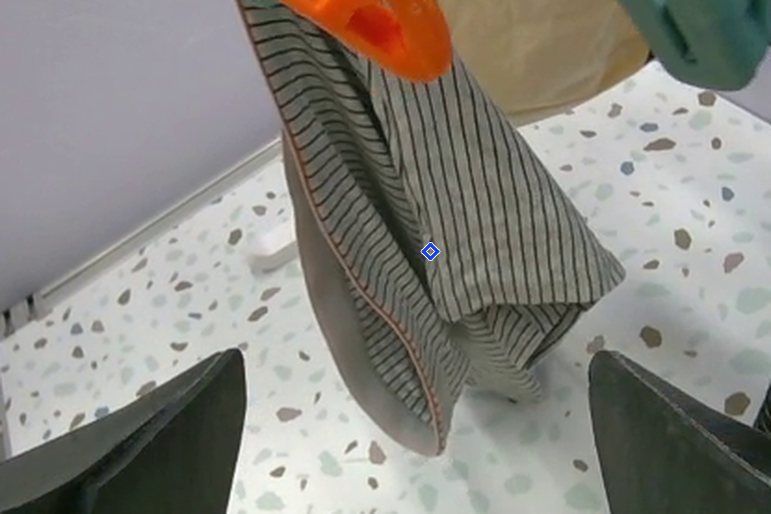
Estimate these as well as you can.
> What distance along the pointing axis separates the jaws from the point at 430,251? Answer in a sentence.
Counting only the direction the gripper points, the point at 430,251 is ahead of the jaw tips by 5.6 inches.
